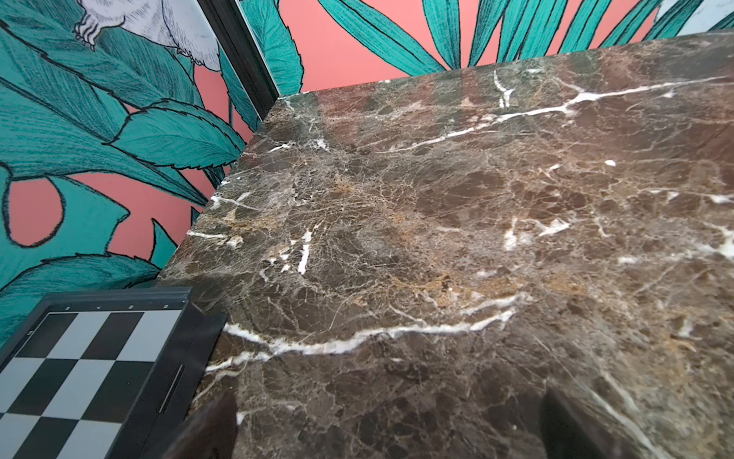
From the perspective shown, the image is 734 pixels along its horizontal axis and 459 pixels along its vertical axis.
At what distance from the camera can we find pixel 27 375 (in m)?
0.192

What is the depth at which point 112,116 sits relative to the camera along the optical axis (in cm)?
29.2

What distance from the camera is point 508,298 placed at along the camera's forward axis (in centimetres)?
17.8

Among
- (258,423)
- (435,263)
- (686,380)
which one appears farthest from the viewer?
(435,263)

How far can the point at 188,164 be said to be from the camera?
36.4cm

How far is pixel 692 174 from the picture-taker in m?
0.193

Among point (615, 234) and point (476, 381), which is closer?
point (476, 381)

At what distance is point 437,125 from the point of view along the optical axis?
0.303m

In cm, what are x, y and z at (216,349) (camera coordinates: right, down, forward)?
(-9.8, 7.4, 21.2)

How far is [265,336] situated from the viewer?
0.681ft

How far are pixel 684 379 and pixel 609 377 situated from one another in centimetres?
3.0

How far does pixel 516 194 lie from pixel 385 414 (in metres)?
0.164

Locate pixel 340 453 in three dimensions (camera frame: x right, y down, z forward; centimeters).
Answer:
(-1.3, 10.3, 15.4)

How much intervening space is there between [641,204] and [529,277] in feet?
0.293

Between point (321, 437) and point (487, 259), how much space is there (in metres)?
0.134

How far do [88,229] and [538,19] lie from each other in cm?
47.9

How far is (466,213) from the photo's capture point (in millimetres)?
225

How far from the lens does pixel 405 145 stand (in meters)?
0.296

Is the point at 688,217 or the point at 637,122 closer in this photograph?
the point at 688,217

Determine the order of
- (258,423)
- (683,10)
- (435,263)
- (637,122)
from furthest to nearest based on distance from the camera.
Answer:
(683,10), (637,122), (435,263), (258,423)

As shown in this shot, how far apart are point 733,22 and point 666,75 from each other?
144mm

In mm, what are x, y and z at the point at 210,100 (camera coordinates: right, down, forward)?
(-193, -149, 398)

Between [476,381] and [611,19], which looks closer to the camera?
[476,381]
